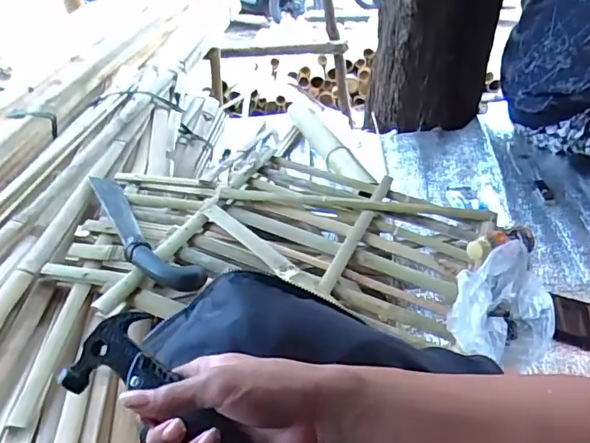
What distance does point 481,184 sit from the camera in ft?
3.541

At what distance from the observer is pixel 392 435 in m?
0.342

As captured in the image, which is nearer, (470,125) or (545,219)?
(545,219)

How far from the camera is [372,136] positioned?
1293 millimetres

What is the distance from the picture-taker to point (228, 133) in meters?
1.379

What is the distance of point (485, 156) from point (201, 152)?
26.07 inches

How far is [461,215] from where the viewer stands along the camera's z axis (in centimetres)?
94.4

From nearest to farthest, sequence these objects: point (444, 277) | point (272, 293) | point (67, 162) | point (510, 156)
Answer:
point (272, 293)
point (444, 277)
point (67, 162)
point (510, 156)

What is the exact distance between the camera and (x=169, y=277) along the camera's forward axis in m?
0.715

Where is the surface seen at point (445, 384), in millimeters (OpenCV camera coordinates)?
(108, 116, 366)

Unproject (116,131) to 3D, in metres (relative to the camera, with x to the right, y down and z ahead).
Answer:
(-0.365, -0.184, 1.089)

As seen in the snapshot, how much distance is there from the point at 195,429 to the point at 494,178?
92.3cm

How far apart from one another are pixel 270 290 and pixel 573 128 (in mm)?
930

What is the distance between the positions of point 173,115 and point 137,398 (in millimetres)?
996

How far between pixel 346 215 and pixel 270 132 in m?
0.548

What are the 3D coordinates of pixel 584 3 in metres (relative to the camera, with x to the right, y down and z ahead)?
(0.575, -0.432, 1.003)

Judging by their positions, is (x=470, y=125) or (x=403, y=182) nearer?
(x=403, y=182)

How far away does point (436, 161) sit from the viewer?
1.163 metres

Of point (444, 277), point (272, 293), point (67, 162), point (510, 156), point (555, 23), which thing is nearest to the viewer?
point (272, 293)

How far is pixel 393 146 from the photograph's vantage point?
1.228 metres

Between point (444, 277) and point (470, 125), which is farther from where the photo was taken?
point (470, 125)

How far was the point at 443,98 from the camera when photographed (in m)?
1.364

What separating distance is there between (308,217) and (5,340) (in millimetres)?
481
